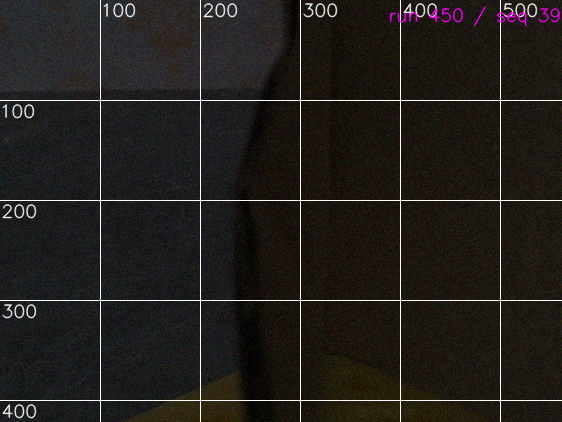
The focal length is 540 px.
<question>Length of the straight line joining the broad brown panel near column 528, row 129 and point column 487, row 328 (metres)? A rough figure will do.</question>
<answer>approx. 0.04 m</answer>
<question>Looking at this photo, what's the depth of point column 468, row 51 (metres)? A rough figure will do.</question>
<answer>approx. 0.08 m</answer>
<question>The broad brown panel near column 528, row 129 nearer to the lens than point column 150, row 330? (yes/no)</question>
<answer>yes</answer>
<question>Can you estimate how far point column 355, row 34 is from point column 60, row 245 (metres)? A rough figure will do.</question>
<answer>approx. 0.24 m</answer>
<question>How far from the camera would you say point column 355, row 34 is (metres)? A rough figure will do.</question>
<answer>approx. 0.08 m</answer>
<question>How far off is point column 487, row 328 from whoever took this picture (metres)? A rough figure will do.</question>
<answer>approx. 0.11 m</answer>
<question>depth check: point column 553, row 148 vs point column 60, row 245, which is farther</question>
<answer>point column 60, row 245</answer>
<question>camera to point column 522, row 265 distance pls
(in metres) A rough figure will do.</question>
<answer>approx. 0.10 m</answer>
